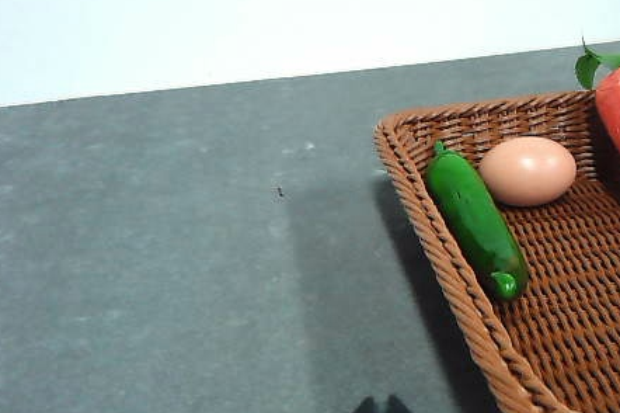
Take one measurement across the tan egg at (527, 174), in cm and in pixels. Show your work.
Physical span ≈ 4.3 cm
Edges: (527, 136), (527, 205)
Span in the image = 205 - 136 = 69 px
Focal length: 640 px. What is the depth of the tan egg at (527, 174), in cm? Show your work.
Depth = focal length · physical span / span in the image = 640 · 4.3 / 69 = 39.9 cm
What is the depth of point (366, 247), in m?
0.405
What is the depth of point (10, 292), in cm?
38.3
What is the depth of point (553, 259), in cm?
36.1
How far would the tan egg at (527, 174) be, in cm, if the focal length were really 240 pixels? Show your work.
Depth = focal length · physical span / span in the image = 240 · 4.3 / 69 = 15.0 cm
